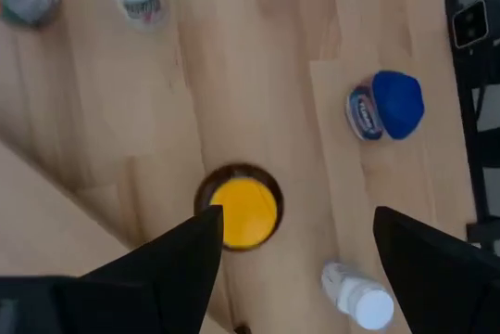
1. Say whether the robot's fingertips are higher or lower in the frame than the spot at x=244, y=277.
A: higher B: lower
A
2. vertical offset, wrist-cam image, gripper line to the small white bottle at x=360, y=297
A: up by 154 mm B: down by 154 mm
B
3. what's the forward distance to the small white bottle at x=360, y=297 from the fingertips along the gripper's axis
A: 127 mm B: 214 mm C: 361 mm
A
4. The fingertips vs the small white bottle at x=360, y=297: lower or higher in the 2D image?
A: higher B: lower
A
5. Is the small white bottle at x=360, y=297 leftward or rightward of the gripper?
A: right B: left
A
